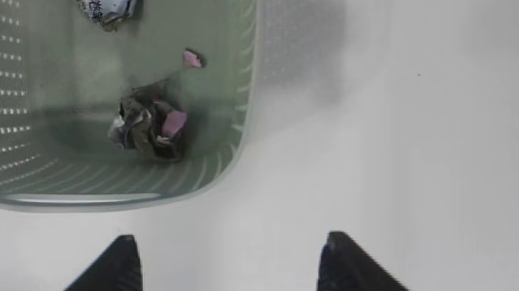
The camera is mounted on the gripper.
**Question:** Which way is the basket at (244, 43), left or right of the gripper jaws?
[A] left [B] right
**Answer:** B

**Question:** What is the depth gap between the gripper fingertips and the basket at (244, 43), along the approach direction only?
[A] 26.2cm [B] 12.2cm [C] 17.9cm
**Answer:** C

